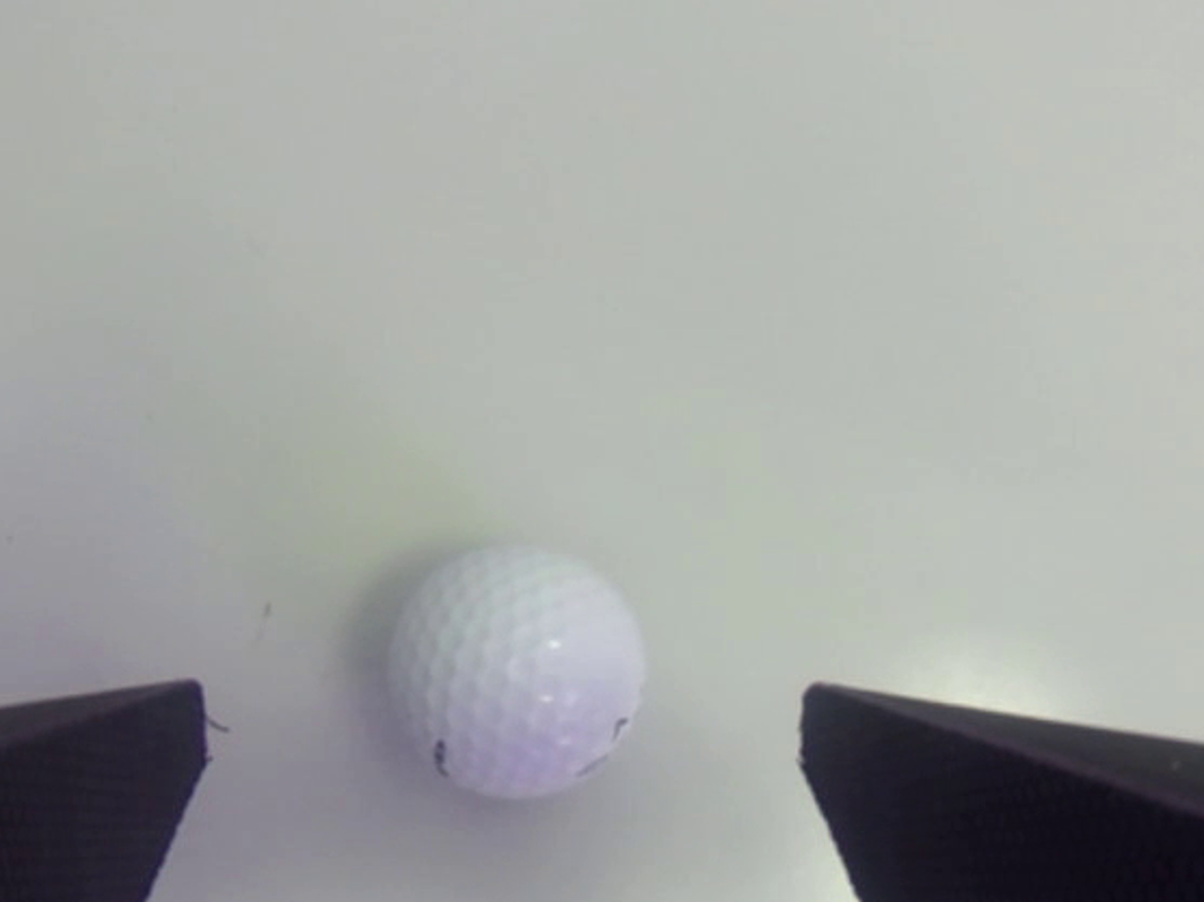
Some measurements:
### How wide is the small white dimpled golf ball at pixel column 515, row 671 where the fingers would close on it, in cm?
4.2 cm.

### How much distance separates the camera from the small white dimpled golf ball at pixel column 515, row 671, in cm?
15.0 cm.

